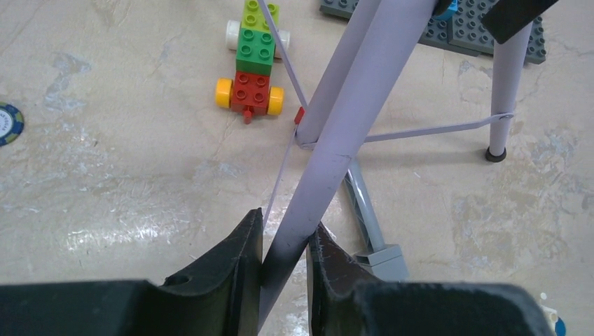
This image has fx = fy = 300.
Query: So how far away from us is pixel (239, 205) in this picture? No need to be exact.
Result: 28 cm
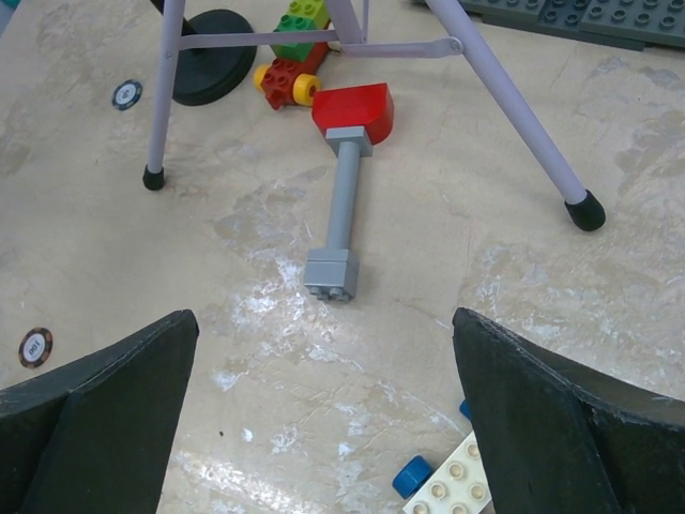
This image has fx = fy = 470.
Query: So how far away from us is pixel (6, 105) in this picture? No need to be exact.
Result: 59 cm
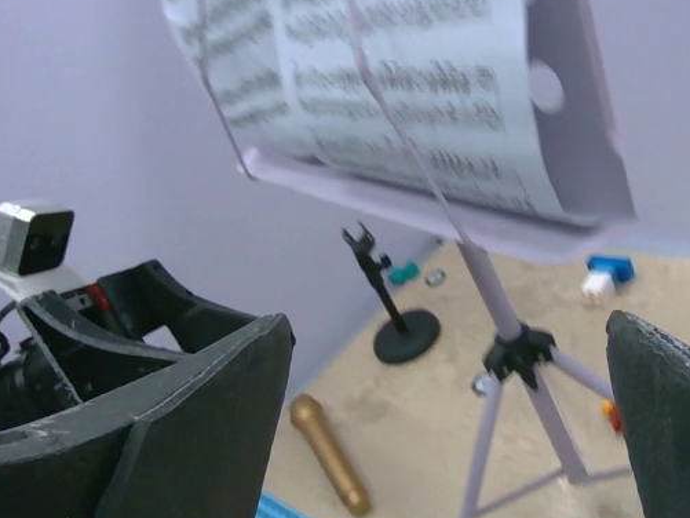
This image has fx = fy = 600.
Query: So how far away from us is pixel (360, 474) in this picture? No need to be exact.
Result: 80 cm
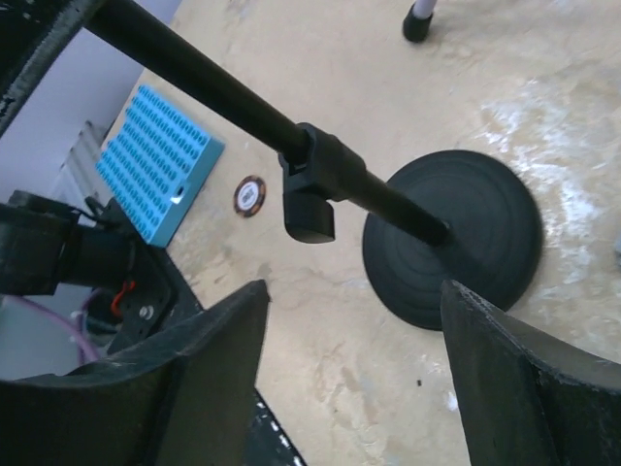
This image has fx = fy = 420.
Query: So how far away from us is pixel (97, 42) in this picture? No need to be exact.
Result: 61 cm
